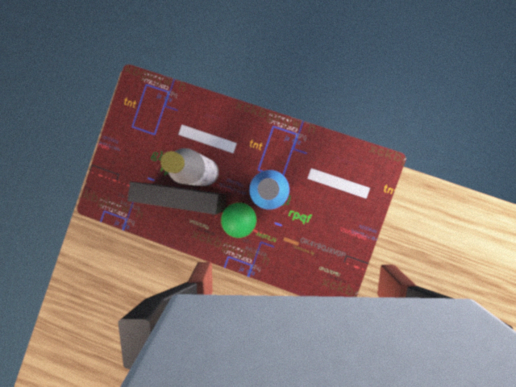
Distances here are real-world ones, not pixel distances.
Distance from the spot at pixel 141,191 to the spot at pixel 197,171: 13.0 centimeters
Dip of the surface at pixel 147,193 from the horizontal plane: 0°
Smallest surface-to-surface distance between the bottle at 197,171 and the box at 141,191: 1.0 centimeters
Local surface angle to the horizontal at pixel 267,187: 0°
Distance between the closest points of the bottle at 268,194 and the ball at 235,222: 1.9 centimeters
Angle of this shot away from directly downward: 4°
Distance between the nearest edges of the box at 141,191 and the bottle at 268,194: 6.0 centimeters
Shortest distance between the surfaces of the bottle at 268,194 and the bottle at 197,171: 8.2 centimeters
